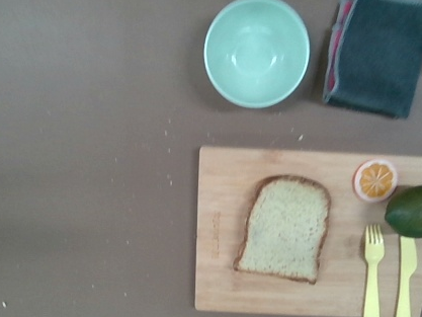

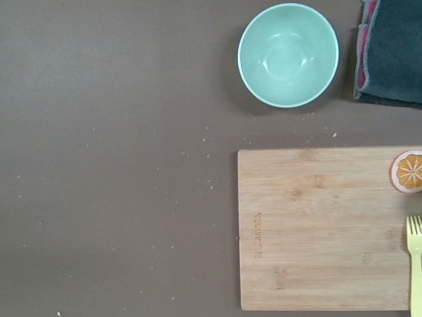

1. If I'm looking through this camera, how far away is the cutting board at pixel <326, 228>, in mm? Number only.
539
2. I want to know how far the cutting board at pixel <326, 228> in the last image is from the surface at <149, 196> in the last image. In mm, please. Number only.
257
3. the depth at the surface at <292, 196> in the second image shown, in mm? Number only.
537
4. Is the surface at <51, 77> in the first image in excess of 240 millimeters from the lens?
Yep
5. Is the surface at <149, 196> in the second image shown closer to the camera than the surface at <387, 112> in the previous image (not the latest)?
Nope
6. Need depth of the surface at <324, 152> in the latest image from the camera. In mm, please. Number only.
527
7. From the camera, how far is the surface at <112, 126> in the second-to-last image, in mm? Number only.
532
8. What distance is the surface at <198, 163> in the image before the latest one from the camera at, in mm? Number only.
536
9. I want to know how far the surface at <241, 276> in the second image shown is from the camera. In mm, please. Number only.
559
